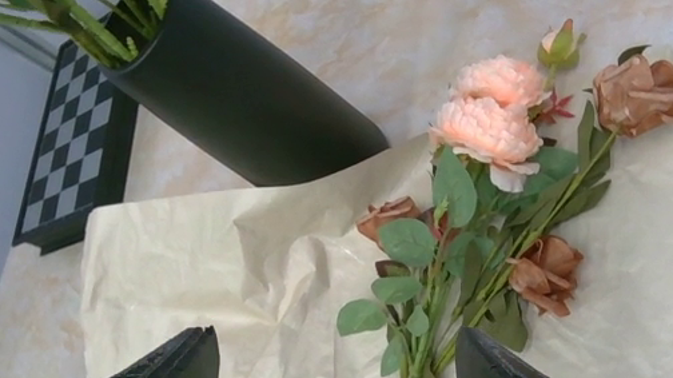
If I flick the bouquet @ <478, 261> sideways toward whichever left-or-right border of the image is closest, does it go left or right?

Right.

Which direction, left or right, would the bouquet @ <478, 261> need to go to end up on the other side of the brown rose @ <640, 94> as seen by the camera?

Right.

